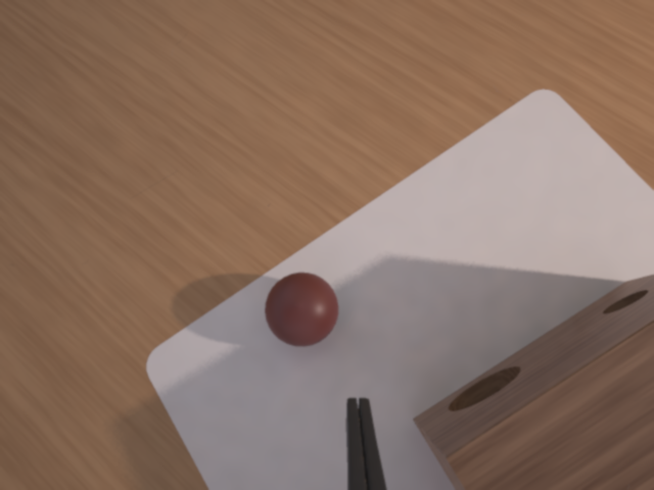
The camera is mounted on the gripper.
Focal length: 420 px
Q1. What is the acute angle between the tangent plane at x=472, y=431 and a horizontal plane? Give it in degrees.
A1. Around 90 deg.

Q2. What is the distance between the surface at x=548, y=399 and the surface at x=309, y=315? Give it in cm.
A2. Around 10.2 cm.

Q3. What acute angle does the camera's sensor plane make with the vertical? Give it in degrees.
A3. Around 75 deg.

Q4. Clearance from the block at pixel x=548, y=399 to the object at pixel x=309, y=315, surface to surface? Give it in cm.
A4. Around 6.0 cm.

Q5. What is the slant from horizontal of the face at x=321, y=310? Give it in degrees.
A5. Around 38 deg.

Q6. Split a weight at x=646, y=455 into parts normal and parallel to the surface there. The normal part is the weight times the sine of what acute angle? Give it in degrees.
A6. Around 90 deg.

